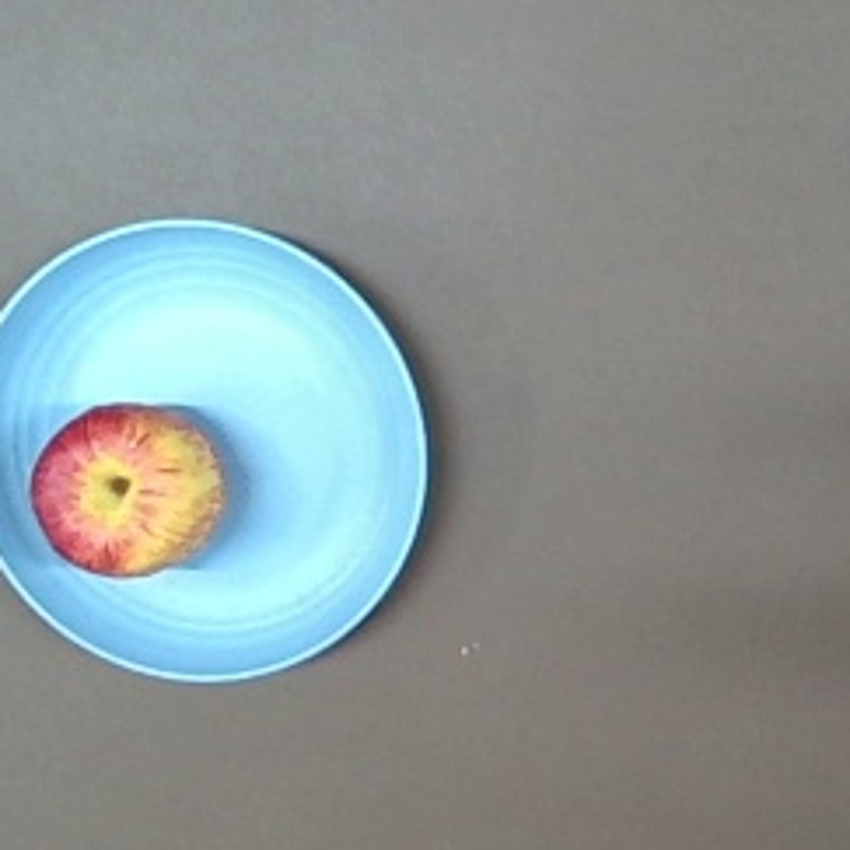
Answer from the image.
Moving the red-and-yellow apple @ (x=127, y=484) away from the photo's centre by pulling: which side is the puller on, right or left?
Left
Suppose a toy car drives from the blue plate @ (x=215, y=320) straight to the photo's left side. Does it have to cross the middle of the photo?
No
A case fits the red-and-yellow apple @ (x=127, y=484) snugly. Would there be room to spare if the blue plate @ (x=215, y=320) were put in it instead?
No
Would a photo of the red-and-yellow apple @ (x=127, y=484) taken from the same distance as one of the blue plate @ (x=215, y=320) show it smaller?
Yes
